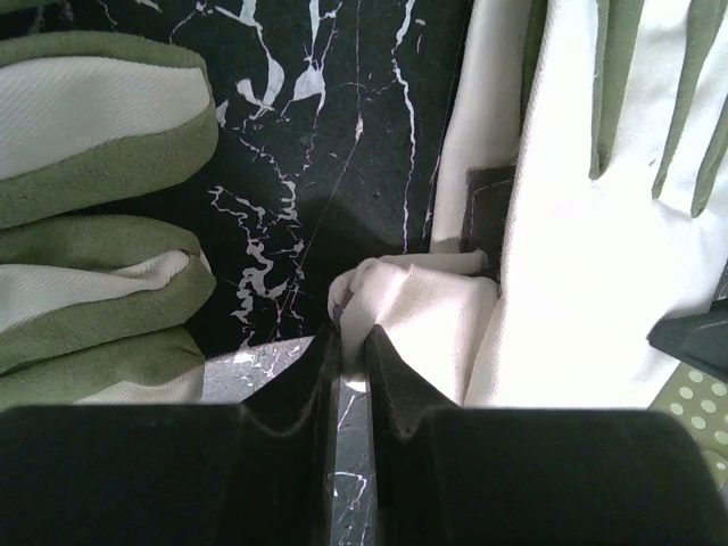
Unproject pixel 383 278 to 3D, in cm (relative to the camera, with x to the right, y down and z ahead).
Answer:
(0.9, 0.0, 14.3)

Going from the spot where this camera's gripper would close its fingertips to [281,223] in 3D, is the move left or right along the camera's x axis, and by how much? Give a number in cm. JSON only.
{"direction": "left", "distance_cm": 2.1}

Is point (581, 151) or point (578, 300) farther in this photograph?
point (578, 300)

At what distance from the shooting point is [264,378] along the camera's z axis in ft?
0.488

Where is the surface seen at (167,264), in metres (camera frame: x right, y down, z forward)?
(-0.044, -0.003, 0.104)

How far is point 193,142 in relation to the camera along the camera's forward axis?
0.096 m

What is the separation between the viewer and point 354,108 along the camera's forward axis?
0.413ft

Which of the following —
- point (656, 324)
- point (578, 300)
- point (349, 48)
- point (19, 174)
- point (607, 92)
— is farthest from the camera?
point (656, 324)

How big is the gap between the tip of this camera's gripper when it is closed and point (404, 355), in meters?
0.020

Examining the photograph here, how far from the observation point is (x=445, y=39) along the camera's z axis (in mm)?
132

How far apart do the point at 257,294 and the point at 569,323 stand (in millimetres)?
117

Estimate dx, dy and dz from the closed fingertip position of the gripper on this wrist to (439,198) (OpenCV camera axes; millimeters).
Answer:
(29, -45, 2)

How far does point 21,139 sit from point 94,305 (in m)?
0.038

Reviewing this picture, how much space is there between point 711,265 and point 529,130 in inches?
4.87

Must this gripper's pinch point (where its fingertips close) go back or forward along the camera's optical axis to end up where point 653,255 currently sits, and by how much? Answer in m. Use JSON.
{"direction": "forward", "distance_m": 0.030}

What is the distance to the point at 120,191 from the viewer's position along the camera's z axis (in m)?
0.093

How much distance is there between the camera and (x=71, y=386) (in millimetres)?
104

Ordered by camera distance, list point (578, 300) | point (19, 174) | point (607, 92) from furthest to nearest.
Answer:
point (578, 300) → point (607, 92) → point (19, 174)

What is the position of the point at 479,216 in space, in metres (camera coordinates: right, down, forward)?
(0.044, -0.022, 0.159)

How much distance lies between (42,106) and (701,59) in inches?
8.15

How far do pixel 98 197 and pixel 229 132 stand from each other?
0.035m

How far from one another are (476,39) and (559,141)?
1.62 inches

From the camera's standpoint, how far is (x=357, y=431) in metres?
0.185

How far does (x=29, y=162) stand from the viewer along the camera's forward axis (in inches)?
3.12

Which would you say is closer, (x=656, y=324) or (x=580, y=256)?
(x=580, y=256)

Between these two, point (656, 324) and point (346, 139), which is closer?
point (346, 139)

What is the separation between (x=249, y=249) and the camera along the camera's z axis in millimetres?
127
